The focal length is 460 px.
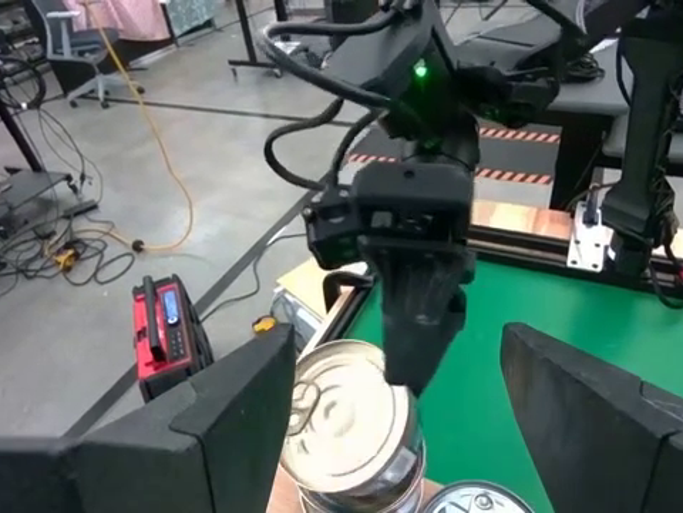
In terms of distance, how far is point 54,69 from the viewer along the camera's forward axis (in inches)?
168.94

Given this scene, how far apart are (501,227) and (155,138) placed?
326.1 centimetres

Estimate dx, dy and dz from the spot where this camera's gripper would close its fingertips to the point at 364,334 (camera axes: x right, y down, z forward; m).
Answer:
(0.020, 0.093, 0.562)

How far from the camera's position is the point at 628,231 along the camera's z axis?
0.624 m

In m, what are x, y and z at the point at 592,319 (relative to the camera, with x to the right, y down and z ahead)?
(0.352, 0.089, 0.629)

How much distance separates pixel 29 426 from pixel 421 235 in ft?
6.382

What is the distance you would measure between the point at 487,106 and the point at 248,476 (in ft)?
0.975

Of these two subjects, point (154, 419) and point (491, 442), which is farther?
point (491, 442)

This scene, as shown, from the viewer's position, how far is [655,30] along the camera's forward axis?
0.438 meters

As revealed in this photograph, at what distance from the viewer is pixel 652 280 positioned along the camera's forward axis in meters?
0.642

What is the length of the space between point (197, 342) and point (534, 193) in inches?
69.53

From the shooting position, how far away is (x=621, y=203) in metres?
0.603

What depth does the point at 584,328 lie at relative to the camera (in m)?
0.621

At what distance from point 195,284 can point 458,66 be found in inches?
79.71

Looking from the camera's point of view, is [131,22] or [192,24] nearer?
[131,22]

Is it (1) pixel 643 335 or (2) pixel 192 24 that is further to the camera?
(2) pixel 192 24

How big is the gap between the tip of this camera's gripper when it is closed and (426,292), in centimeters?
14.0

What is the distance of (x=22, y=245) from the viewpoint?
2.631 meters

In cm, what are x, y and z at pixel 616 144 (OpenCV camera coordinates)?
(52.5, -21.3, 85.5)

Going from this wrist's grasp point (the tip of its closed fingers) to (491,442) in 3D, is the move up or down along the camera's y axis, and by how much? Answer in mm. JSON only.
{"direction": "down", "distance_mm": 193}

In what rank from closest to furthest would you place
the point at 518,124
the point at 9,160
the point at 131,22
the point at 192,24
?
the point at 518,124, the point at 9,160, the point at 131,22, the point at 192,24

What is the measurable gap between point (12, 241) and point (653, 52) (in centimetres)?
312.4

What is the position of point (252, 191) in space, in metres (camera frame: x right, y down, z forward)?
(-0.519, -0.379, 2.725)

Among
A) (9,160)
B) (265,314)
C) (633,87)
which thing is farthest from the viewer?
(9,160)

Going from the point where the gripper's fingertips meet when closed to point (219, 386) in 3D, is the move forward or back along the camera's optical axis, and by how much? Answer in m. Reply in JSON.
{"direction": "back", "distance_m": 0.037}

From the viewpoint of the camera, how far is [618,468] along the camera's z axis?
0.064 meters

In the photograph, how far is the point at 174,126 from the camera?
363.2 cm
